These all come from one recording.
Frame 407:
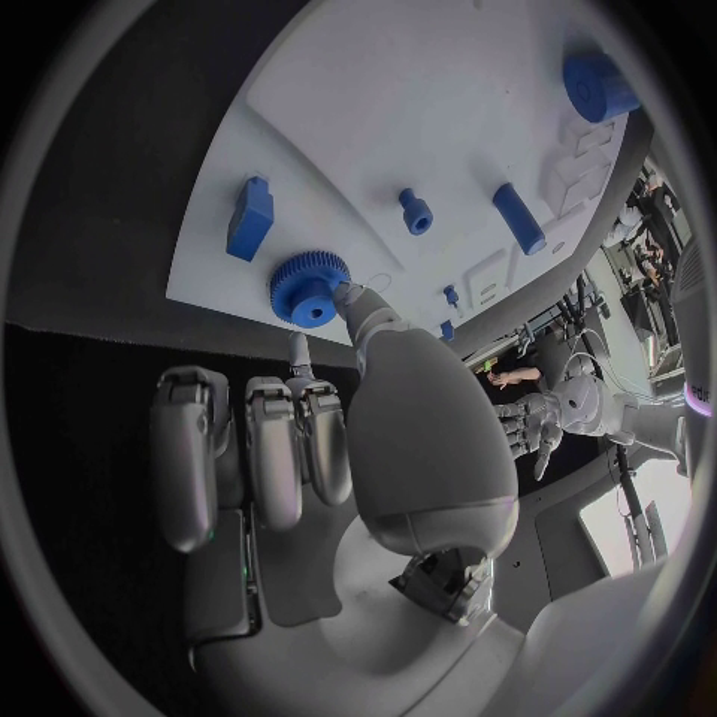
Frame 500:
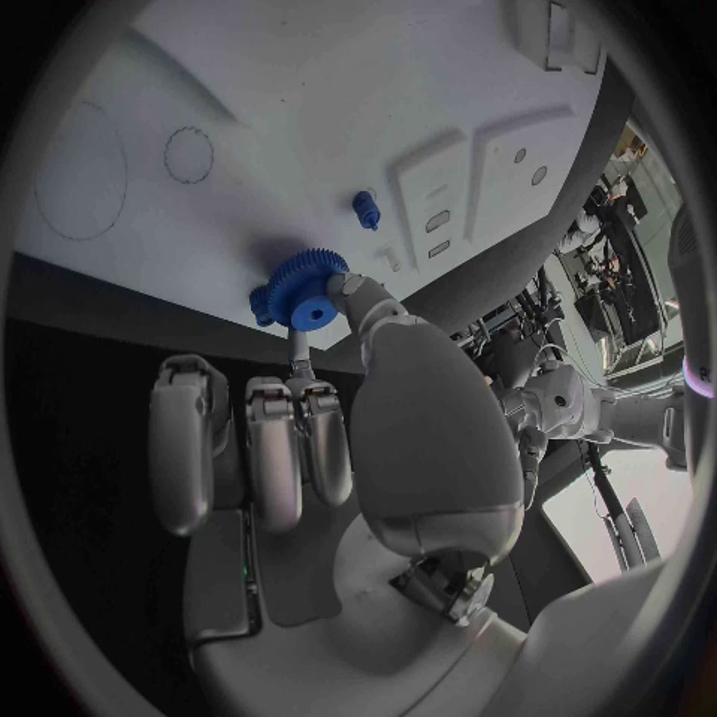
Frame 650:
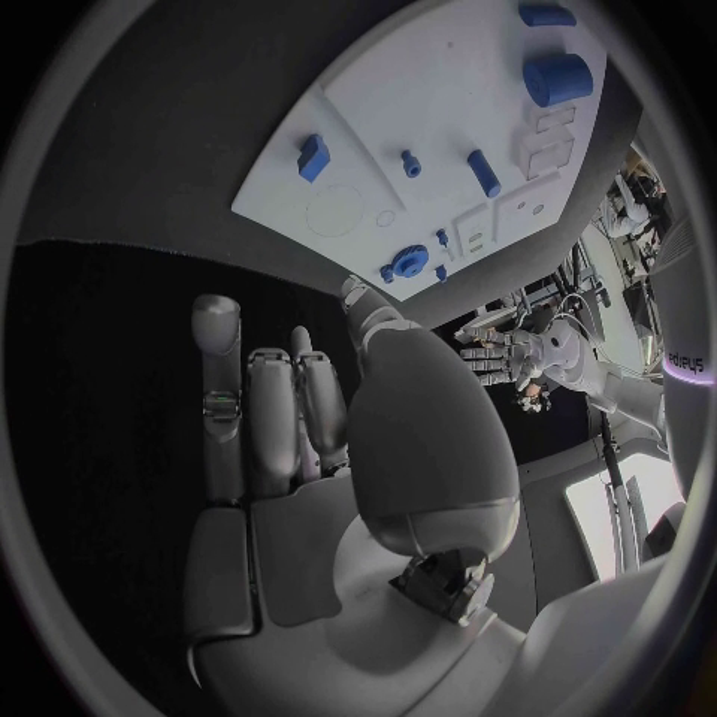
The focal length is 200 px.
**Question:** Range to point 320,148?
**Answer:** 10.6 cm.

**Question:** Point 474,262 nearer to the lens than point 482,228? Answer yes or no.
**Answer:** No.

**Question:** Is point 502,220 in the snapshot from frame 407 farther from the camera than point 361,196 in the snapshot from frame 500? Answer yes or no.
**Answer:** Yes.

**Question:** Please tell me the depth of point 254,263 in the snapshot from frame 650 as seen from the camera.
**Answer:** 22.3 cm.

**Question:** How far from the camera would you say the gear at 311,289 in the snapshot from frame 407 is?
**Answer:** 12.5 cm.

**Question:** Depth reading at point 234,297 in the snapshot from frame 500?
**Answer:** 13.8 cm.

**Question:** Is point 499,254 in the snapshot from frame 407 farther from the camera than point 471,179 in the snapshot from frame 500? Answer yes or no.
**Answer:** Yes.

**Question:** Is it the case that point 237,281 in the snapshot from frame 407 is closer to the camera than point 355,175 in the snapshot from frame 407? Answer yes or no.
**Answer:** No.

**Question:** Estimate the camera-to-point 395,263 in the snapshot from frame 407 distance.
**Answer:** 15.0 cm.

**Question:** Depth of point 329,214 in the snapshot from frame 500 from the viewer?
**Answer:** 11.4 cm.

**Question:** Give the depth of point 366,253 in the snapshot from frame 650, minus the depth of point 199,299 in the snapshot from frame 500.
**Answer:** 14.3 cm.

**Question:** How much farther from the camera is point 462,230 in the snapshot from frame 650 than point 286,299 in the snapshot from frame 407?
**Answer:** 11.5 cm.

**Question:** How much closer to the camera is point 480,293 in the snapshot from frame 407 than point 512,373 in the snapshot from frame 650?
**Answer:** 14.3 cm.

